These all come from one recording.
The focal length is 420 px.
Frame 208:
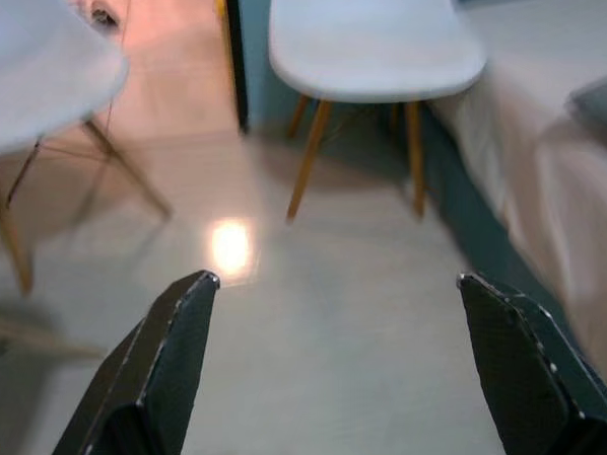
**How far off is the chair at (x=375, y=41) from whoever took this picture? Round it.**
From where the picture was taken, the chair at (x=375, y=41) is about 89 centimetres away.

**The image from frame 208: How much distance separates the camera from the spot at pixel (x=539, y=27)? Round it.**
The camera's distance to the spot at pixel (x=539, y=27) comes out to 90 centimetres.

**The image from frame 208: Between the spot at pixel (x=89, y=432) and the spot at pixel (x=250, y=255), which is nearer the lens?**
Depth-wise, of the spot at pixel (x=250, y=255) and the spot at pixel (x=89, y=432), the nearer is the spot at pixel (x=89, y=432).

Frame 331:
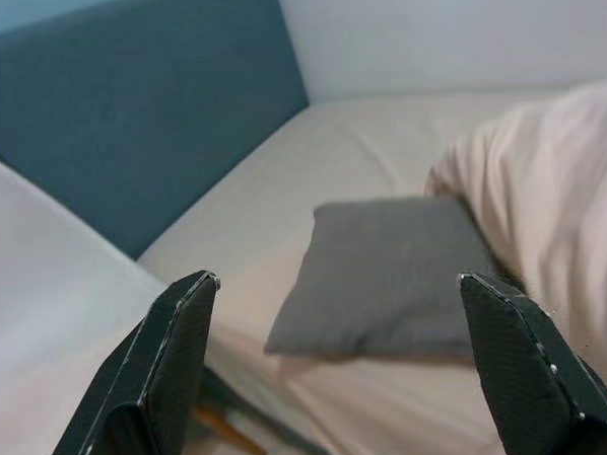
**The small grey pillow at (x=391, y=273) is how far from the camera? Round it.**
The estimated depth of the small grey pillow at (x=391, y=273) from the camera is 50 centimetres.

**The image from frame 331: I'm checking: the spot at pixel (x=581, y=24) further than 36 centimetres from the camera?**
yes

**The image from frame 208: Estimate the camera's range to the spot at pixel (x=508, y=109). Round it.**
The camera's distance to the spot at pixel (x=508, y=109) comes out to 75 centimetres.

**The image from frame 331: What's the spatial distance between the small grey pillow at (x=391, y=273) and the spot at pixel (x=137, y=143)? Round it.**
The small grey pillow at (x=391, y=273) and the spot at pixel (x=137, y=143) sit about 69 centimetres from each other.

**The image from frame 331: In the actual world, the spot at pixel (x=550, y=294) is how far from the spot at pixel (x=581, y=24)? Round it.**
The straight-line distance between the spot at pixel (x=550, y=294) and the spot at pixel (x=581, y=24) is 81 centimetres.

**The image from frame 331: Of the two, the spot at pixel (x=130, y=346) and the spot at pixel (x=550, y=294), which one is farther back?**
Comparing the spot at pixel (x=550, y=294) and the spot at pixel (x=130, y=346), the more distant object is the spot at pixel (x=550, y=294).

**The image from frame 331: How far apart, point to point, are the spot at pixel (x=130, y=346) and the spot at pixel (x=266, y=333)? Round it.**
The distance from the spot at pixel (x=130, y=346) to the spot at pixel (x=266, y=333) is 57 centimetres.

